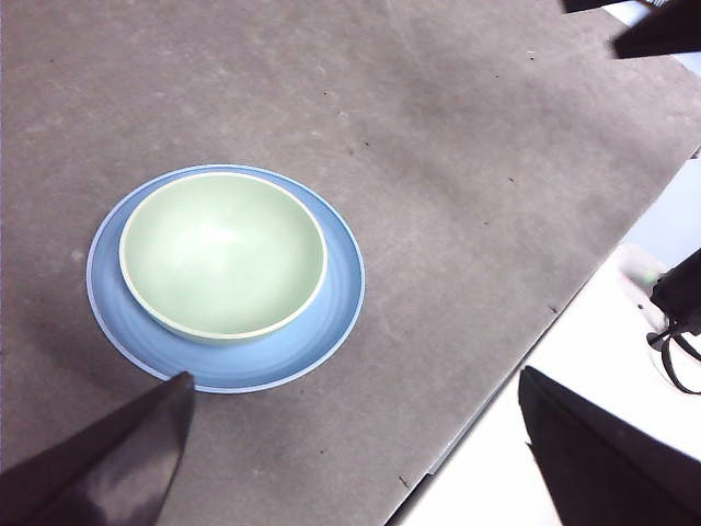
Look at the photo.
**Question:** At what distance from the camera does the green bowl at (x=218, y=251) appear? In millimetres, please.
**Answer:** 401mm

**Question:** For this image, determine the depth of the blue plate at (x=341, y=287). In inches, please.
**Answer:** 15.9in

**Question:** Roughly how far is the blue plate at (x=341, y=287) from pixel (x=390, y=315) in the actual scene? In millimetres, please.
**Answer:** 49mm

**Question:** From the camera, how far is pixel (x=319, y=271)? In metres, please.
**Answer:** 0.379m

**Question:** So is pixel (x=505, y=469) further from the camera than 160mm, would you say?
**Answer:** Yes

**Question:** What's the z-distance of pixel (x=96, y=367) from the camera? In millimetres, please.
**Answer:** 336mm

